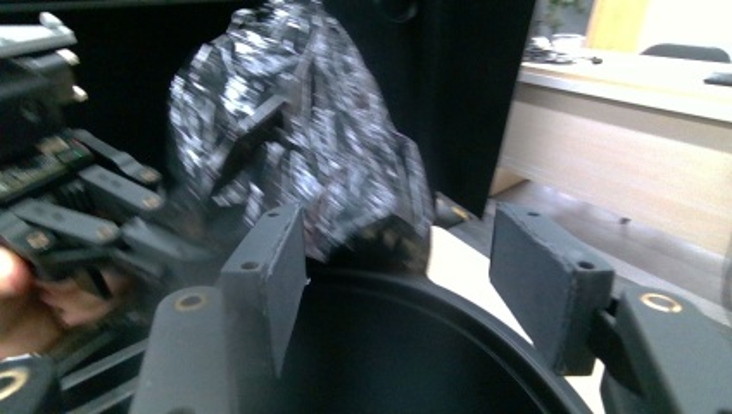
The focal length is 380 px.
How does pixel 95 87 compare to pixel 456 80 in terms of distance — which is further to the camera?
pixel 456 80

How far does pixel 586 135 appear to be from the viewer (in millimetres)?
1495

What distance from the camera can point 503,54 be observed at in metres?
1.281

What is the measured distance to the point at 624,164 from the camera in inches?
55.65

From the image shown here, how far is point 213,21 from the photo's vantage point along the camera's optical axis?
1102 millimetres

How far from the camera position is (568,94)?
1.496 m

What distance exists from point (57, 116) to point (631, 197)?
67.38 inches

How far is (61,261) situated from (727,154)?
5.269ft

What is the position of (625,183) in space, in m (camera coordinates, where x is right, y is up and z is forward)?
(1.001, 0.083, 1.429)

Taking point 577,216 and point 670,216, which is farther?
point 577,216

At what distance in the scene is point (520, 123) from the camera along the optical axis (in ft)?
5.661

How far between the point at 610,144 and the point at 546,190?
738 millimetres

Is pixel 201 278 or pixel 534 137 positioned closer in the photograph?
pixel 201 278

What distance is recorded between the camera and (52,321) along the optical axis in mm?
212

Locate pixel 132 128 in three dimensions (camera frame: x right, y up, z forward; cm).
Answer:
(-70.1, 23.2, 112.1)

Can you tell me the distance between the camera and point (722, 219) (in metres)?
1.213

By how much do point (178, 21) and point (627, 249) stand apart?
1.951m
